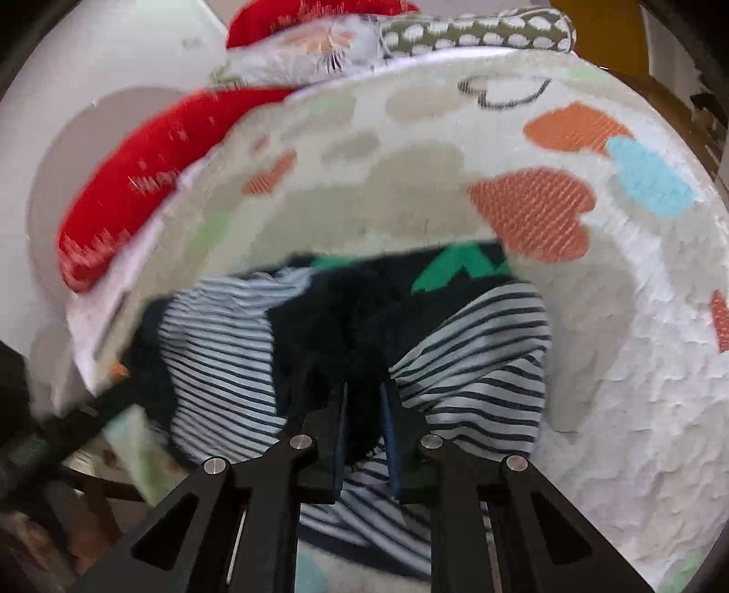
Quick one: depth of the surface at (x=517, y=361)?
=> 95 millimetres
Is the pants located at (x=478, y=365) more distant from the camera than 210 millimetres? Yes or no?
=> no
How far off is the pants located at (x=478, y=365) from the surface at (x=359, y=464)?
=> 66 millimetres
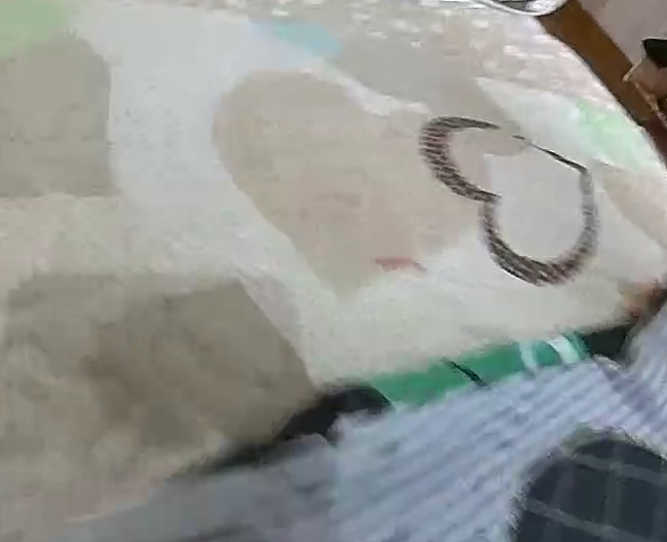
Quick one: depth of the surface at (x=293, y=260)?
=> 230 millimetres
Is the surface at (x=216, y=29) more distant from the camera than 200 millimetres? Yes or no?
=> yes
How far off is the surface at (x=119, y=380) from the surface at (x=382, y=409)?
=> 77 millimetres
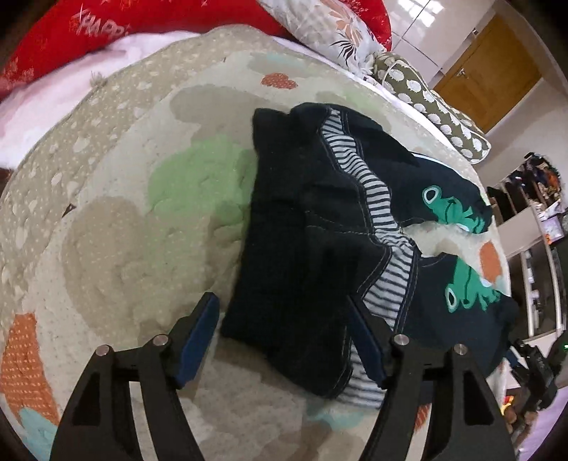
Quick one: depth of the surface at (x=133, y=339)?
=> 89 millimetres
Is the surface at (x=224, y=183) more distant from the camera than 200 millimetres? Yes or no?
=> no
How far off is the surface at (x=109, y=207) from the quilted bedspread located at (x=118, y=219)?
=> 13 millimetres
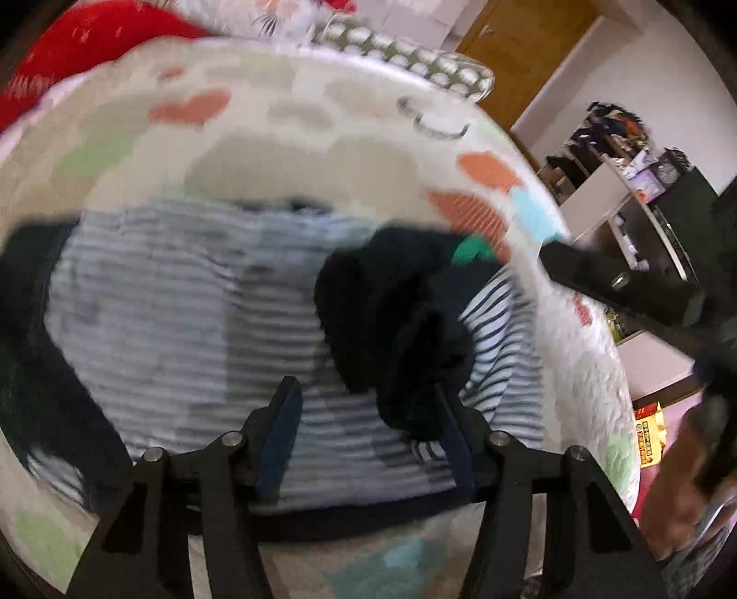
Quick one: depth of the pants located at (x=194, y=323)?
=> 112 millimetres
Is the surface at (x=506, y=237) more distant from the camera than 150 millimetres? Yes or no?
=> yes
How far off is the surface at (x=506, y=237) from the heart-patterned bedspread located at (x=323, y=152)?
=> 185 millimetres
